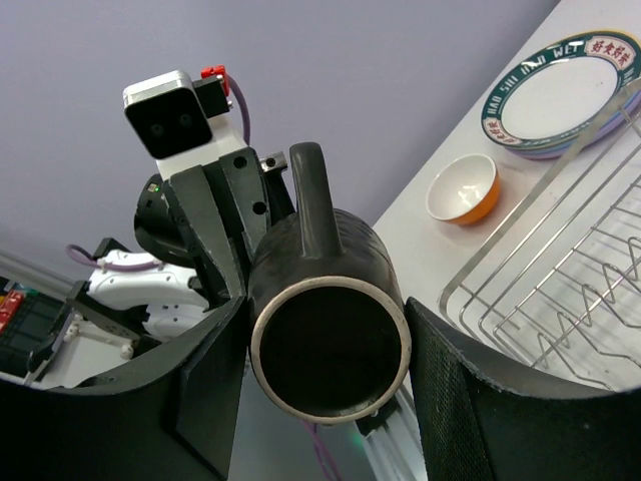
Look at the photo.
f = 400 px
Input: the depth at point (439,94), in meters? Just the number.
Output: 0.76
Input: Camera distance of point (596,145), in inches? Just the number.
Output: 20
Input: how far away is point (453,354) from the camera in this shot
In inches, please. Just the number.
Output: 3
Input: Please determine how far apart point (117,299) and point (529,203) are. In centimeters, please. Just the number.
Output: 48
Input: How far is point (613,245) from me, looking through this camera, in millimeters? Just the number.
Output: 425
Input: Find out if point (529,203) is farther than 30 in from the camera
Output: Nope.
